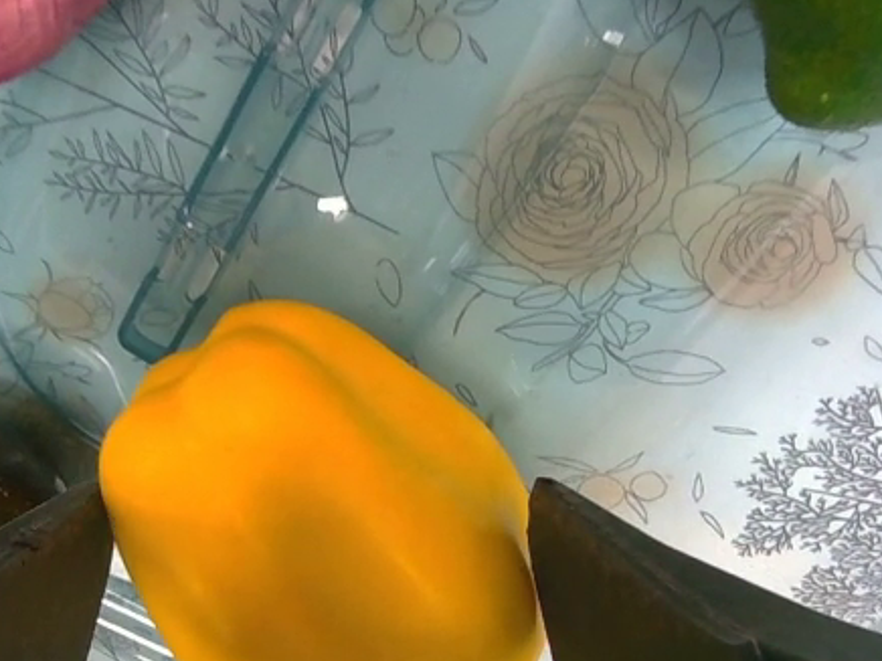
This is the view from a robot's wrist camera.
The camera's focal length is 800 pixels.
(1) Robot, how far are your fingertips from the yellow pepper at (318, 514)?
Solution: 0.8 in
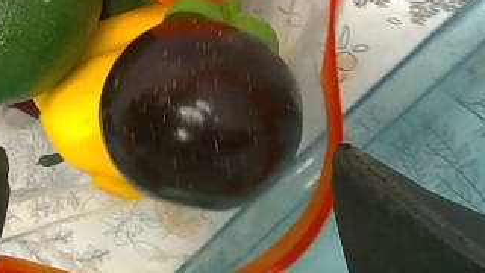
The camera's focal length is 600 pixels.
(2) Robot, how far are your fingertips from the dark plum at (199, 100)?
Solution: 1.1 in
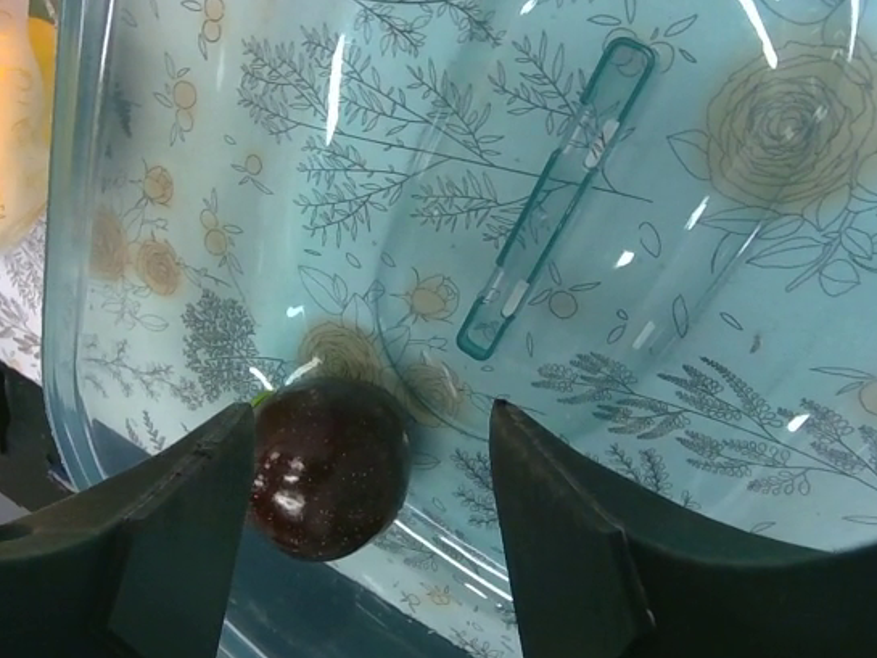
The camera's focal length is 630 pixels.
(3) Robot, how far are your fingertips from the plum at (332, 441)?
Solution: 2.5 in
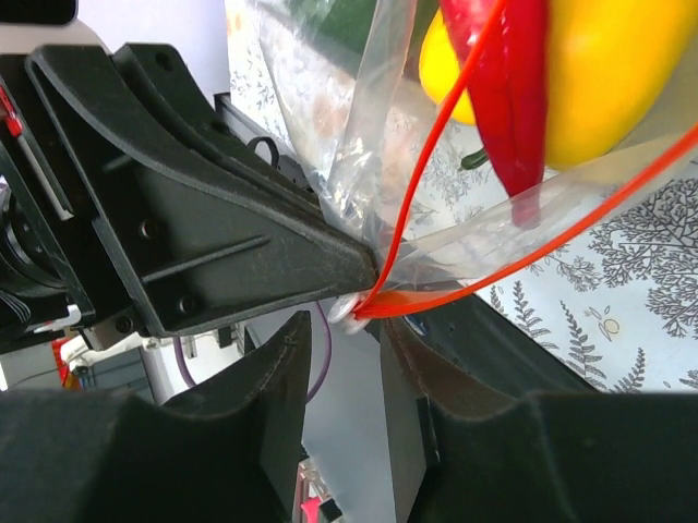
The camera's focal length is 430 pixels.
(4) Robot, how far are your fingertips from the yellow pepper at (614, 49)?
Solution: 4.2 in
